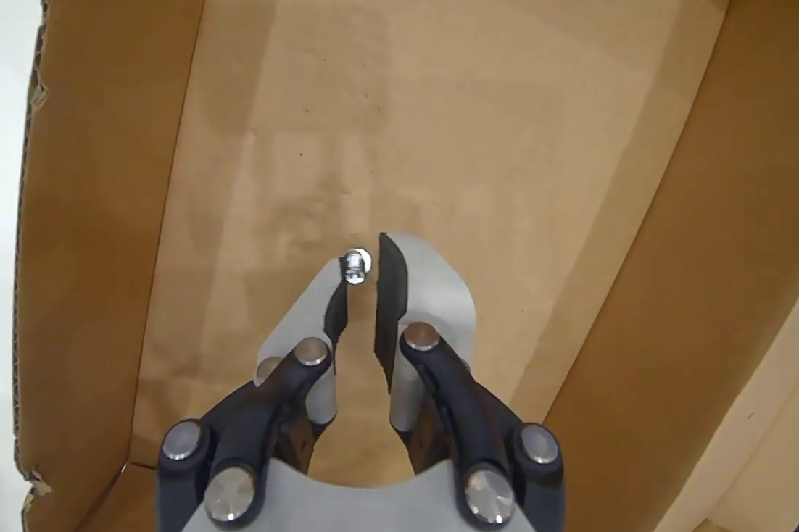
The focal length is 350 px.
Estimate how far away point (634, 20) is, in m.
0.134
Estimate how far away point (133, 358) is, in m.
0.137
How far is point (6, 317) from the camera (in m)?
0.144
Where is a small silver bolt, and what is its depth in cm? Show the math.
Pixel: (355, 265)
Opposite edges: (353, 248), (360, 284)
Apparent size = √((360 - 353)² + (284 - 248)²) = 37 px
Physical size ≈ 1.5 cm
Distance = focal length × physical size / apparent size = 350 × 1.5 / 37 = 14.2 cm
